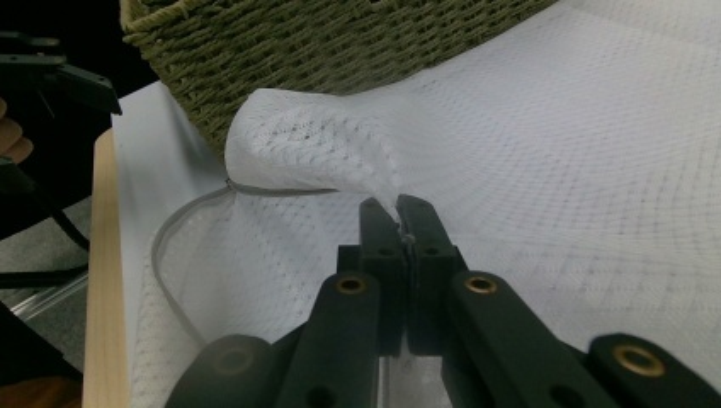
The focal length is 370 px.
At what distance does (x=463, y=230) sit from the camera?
0.662ft

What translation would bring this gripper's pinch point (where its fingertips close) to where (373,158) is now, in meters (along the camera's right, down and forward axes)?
(-0.003, -0.026, 0.049)

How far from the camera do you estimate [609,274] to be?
0.553 ft

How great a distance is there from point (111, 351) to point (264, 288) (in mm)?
117

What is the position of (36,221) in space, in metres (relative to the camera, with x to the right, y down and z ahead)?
(-1.235, 0.070, 1.398)

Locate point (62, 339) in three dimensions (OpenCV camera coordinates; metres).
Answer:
(-0.912, 0.416, 1.121)

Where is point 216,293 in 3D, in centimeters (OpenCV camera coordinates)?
(-8.6, 5.4, 22.1)

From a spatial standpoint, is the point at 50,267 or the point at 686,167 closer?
the point at 686,167

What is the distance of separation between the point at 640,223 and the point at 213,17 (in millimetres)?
261

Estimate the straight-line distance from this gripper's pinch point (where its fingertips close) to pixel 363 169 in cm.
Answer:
5.1

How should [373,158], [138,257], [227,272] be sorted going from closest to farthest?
1. [373,158]
2. [227,272]
3. [138,257]

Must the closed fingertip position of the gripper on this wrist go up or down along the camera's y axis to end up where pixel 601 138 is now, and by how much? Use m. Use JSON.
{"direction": "up", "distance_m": 0.046}

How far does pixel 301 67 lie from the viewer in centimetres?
26.5

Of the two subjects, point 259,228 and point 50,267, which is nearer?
point 259,228

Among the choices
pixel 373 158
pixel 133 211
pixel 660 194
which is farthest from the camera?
pixel 133 211

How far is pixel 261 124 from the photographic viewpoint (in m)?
0.17

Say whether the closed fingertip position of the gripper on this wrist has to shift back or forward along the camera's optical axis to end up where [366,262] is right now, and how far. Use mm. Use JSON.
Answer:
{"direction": "back", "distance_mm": 33}

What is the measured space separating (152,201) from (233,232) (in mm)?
107

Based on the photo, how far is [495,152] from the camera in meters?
0.24

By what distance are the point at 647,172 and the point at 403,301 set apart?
0.19 m

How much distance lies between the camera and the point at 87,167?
1.29 metres

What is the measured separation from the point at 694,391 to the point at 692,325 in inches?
5.15

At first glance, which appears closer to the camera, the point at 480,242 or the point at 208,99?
the point at 480,242

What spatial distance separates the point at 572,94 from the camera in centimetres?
25.2

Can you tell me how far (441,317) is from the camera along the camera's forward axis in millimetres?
79

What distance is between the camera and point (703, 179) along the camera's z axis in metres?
0.18

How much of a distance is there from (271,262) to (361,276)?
0.15 meters
